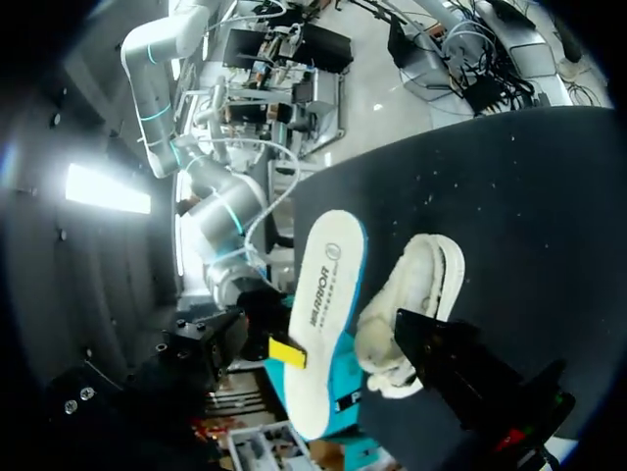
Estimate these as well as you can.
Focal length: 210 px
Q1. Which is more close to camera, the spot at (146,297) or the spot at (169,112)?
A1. the spot at (169,112)

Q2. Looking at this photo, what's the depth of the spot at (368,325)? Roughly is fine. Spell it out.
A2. twenty-three centimetres

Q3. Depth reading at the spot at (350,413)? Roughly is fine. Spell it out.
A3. thirty-nine centimetres

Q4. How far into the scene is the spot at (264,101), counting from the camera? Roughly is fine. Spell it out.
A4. one hundred seventy centimetres

